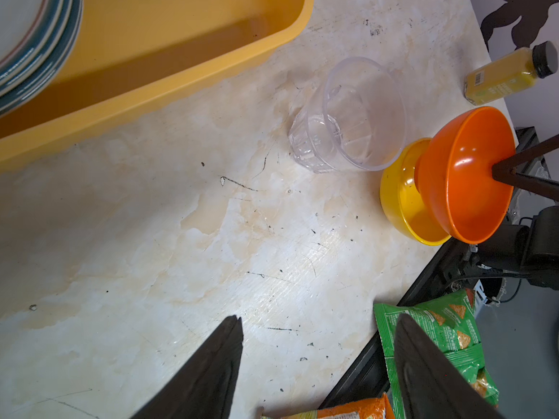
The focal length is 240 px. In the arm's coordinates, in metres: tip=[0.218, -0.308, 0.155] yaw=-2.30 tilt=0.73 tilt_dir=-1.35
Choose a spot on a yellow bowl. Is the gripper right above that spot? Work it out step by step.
Yellow bowl: pixel (397, 180)
Going straight down, the gripper lands at: (239, 268)
Gap right in the picture ~ 0.145 m
Gap up in the picture ~ 0.078 m
Picture right, in the arm's axes = (cos(yaw), sin(yaw)) = (cos(-2.30), sin(-2.30)) = (-0.666, -0.746)
Picture up, in the arm's axes = (-sin(yaw), cos(yaw)) = (0.746, -0.666)
Move = gap right * picture right + gap up * picture up = 0.145 * (-0.666, -0.746) + 0.078 * (0.746, -0.666) = (-0.038, -0.160) m
Target = tip + move = (0.218, -0.308) + (-0.038, -0.160) = (0.180, -0.468) m
Length of the move = sqrt((-0.038)**2 + (-0.160)**2) = 0.164 m
Lined up (within 0.02 m)? 0.164 >= 0.02, so no
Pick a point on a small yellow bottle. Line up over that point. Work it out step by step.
Small yellow bottle: pixel (512, 74)
Going straight down, the gripper lands at: (239, 268)
Gap right in the picture ~ 0.359 m
Gap up in the picture ~ 0.233 m
Picture right, in the arm's axes = (cos(yaw), sin(yaw)) = (cos(-2.30), sin(-2.30)) = (-0.666, -0.746)
Picture up, in the arm's axes = (-sin(yaw), cos(yaw)) = (0.746, -0.666)
Move = gap right * picture right + gap up * picture up = 0.359 * (-0.666, -0.746) + 0.233 * (0.746, -0.666) = (-0.065, -0.423) m
Target = tip + move = (0.218, -0.308) + (-0.065, -0.423) = (0.153, -0.731) m
Length of the move = sqrt((-0.065)**2 + (-0.423)**2) = 0.428 m
Lined up already (within 0.02 m)? 0.428 >= 0.02, so no
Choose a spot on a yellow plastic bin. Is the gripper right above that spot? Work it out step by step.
Yellow plastic bin: pixel (168, 39)
Going straight down, the gripper lands at: (239, 268)
Gap right in the picture ~ -0.065 m
Gap up in the picture ~ 0.182 m
Picture right, in the arm's axes = (cos(yaw), sin(yaw)) = (cos(-2.30), sin(-2.30)) = (-0.666, -0.746)
Picture up, in the arm's axes = (-sin(yaw), cos(yaw)) = (0.746, -0.666)
Move = gap right * picture right + gap up * picture up = -0.065 * (-0.666, -0.746) + 0.182 * (0.746, -0.666) = (0.179, -0.073) m
Target = tip + move = (0.218, -0.308) + (0.179, -0.073) = (0.397, -0.381) m
Length of the move = sqrt(0.179**2 + (-0.073)**2) = 0.193 m
Lined up (within 0.02 m)? 0.193 >= 0.02, so no
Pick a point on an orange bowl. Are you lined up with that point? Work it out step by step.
Orange bowl: pixel (467, 198)
Going straight down, the gripper lands at: (239, 268)
Gap right in the picture ~ 0.218 m
Gap up in the picture ~ 0.061 m
Picture right, in the arm's axes = (cos(yaw), sin(yaw)) = (cos(-2.30), sin(-2.30)) = (-0.666, -0.746)
Picture up, in the arm's axes = (-sin(yaw), cos(yaw)) = (0.746, -0.666)
Move = gap right * picture right + gap up * picture up = 0.218 * (-0.666, -0.746) + 0.061 * (0.746, -0.666) = (-0.100, -0.203) m
Target = tip + move = (0.218, -0.308) + (-0.100, -0.203) = (0.118, -0.511) m
Length of the move = sqrt((-0.100)**2 + (-0.203)**2) = 0.226 m
Lined up (within 0.02 m)? 0.226 >= 0.02, so no
